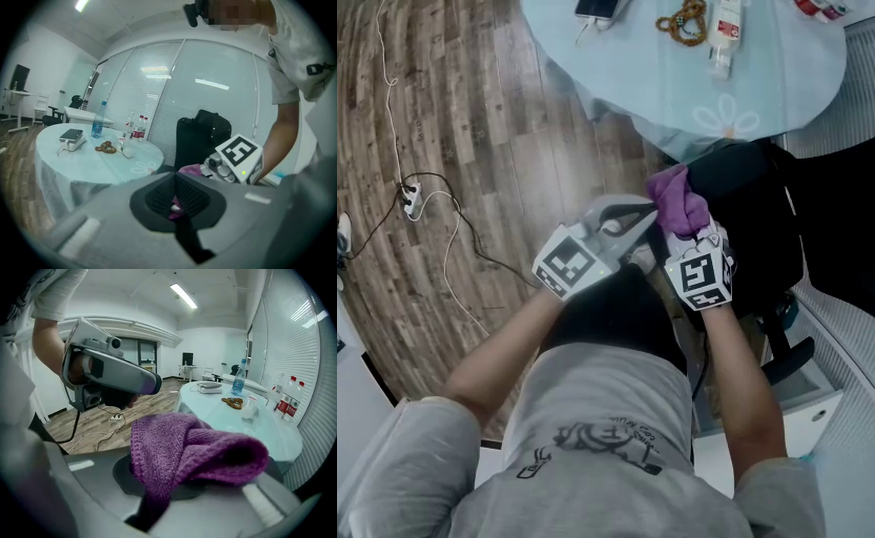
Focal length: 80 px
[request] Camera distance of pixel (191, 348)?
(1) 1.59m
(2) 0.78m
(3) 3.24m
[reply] (3) 3.24m
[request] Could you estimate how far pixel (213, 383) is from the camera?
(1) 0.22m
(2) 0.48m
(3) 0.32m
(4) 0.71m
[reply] (2) 0.48m
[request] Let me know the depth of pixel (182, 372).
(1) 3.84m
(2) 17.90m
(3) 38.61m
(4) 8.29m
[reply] (1) 3.84m
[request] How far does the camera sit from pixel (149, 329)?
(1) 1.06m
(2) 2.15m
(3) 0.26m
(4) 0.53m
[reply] (2) 2.15m
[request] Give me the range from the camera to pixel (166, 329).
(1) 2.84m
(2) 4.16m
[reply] (1) 2.84m
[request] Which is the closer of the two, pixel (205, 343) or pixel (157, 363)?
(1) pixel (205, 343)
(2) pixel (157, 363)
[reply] (1) pixel (205, 343)
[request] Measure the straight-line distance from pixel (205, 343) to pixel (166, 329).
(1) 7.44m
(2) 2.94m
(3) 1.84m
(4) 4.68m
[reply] (3) 1.84m
